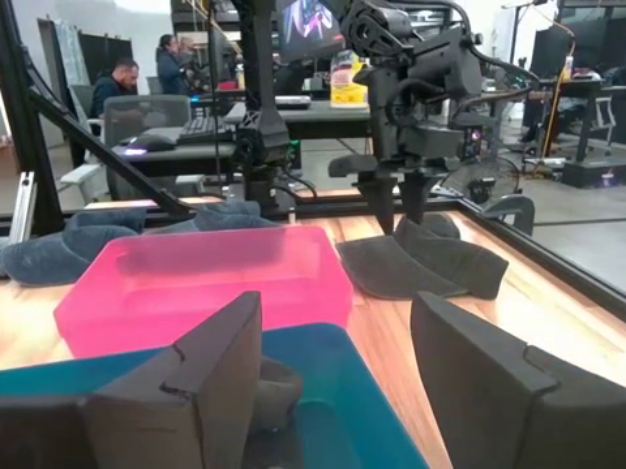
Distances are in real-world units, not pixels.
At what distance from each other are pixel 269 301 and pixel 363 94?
885 millimetres

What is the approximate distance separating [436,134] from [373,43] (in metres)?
0.13

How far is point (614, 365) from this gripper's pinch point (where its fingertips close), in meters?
0.39

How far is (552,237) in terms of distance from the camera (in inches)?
113.11

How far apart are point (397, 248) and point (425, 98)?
0.590 ft

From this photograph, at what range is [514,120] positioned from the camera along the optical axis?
4.73 meters

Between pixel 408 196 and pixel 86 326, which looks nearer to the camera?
pixel 86 326

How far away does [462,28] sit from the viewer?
455 mm

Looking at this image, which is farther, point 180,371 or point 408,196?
point 408,196

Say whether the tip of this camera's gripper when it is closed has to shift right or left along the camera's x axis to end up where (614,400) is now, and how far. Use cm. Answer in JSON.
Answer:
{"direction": "right", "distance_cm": 3.3}

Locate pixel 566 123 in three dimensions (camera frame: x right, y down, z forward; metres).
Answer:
(2.517, -1.108, 4.260)

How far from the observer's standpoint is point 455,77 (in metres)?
0.46

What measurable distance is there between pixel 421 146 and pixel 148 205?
529 mm

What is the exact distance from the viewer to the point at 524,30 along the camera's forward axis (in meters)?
4.46

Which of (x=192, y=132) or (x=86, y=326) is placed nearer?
(x=86, y=326)

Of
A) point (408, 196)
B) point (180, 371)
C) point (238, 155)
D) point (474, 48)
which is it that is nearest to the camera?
point (180, 371)

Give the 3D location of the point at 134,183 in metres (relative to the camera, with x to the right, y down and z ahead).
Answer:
(-0.298, -0.086, 0.699)

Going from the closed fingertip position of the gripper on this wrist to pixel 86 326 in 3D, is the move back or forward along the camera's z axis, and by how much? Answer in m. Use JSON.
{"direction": "forward", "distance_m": 0.230}

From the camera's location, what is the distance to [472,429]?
0.08m

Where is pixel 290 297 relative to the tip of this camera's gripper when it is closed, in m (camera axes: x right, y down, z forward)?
(-0.034, 0.053, 0.377)

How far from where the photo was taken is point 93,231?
0.56 metres

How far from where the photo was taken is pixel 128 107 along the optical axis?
227.1 cm

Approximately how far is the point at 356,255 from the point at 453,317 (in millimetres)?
444

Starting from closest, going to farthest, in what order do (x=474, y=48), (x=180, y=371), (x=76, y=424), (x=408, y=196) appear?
(x=76, y=424) < (x=180, y=371) < (x=474, y=48) < (x=408, y=196)

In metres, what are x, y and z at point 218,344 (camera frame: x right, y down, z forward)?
(-0.017, 0.019, 0.073)

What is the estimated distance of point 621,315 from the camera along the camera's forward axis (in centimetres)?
45.1

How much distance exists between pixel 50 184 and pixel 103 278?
1.044 ft
